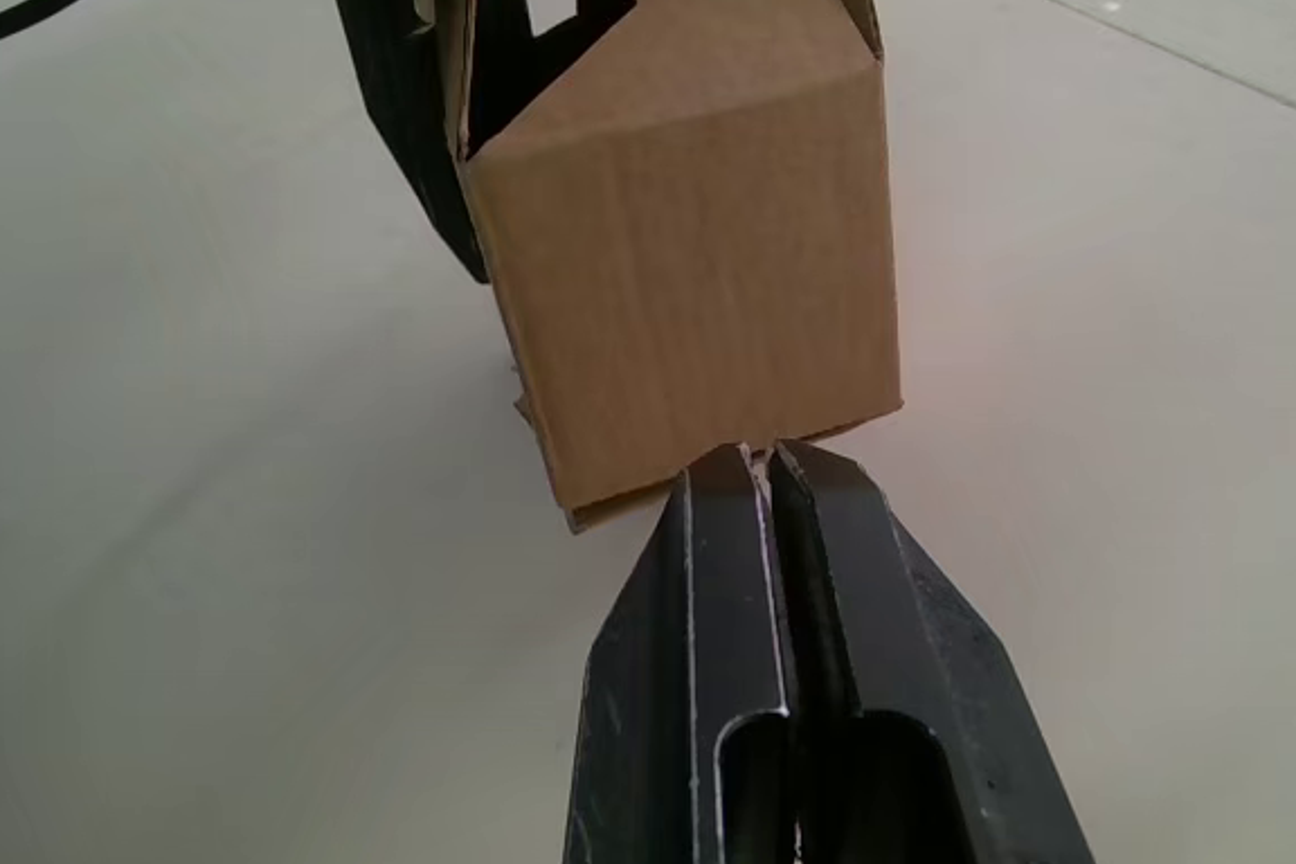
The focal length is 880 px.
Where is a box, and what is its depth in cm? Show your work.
Pixel: (678, 183)
Edges: (475, 224), (883, 131)
Apparent size = sqrt((883 - 475)^2 + (224 - 131)^2) = 418 px
Physical size: about 6.1 cm
Distance from the camera = focal length * physical size / apparent size = 880 * 6.1 / 418 = 12.8 cm
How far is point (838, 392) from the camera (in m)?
0.146
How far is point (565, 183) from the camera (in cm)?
12.4
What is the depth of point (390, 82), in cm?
15.7
